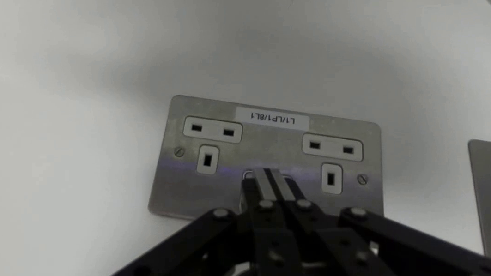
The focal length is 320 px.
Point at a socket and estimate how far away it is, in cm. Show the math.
Location: (273, 141)
Endpoints: (159, 154), (382, 185)
Apparent size = √((382 − 159)² + (185 − 154)²) = 225 px
True size ≈ 14.6 cm
Depth = focal length × true size / apparent size = 320 × 14.6 / 225 = 20.8 cm
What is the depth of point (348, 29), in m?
0.249
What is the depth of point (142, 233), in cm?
19.4
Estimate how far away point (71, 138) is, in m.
0.216
